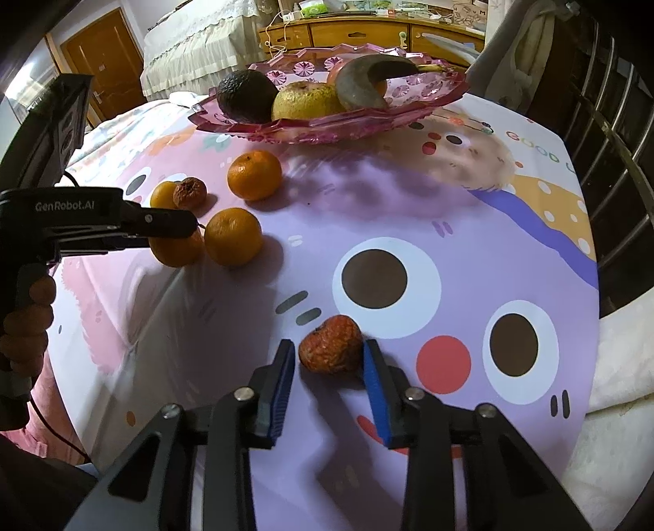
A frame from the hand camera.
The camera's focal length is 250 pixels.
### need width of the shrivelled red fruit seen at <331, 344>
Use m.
0.030 m

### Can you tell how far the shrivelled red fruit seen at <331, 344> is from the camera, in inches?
4.2 in

